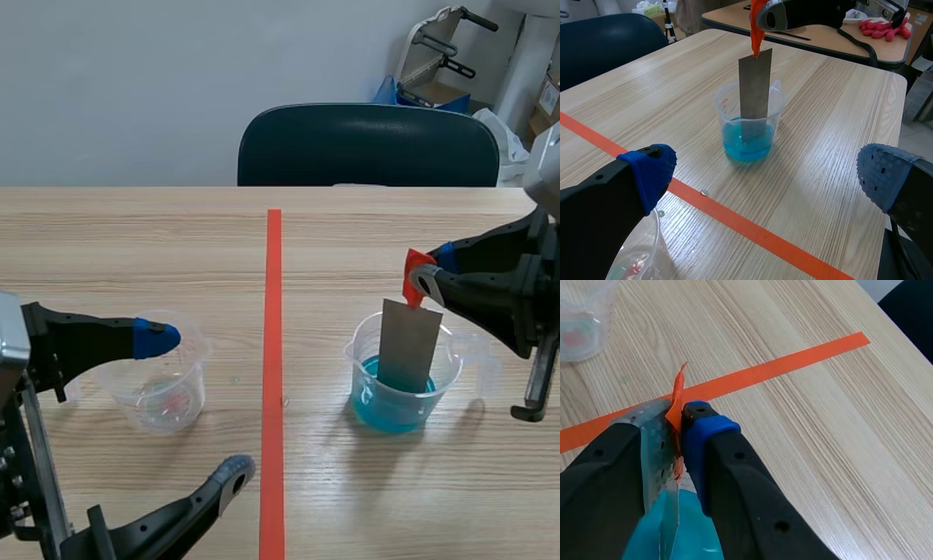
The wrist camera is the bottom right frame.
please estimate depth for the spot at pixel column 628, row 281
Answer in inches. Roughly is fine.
It's roughly 15in from the lens.

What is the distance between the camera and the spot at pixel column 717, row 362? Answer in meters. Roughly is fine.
Looks like 0.37m.

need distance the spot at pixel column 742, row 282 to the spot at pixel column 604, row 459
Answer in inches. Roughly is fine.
Around 16in.

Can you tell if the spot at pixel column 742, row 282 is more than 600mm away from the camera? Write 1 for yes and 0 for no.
0

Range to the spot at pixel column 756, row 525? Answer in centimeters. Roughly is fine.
It's roughly 7cm from the lens.

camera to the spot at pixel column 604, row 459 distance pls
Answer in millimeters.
Roughly 84mm.

